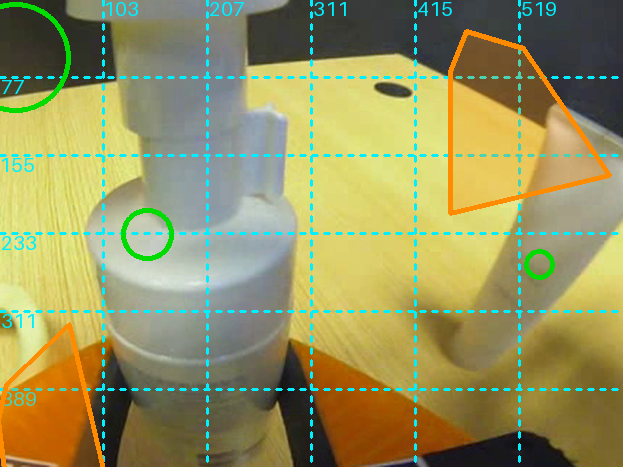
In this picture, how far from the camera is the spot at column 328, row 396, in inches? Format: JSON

{"value_in": 4.6}

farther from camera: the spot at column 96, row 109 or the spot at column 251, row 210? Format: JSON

{"value": "spot at column 96, row 109"}

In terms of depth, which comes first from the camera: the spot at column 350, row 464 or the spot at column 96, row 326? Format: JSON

{"value": "spot at column 350, row 464"}

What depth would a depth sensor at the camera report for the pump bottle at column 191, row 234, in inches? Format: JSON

{"value_in": 3.5}

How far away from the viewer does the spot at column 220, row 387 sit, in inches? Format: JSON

{"value_in": 4.2}

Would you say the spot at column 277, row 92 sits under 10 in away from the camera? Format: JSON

{"value": false}

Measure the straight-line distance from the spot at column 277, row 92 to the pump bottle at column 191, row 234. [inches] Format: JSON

{"value_in": 19.9}

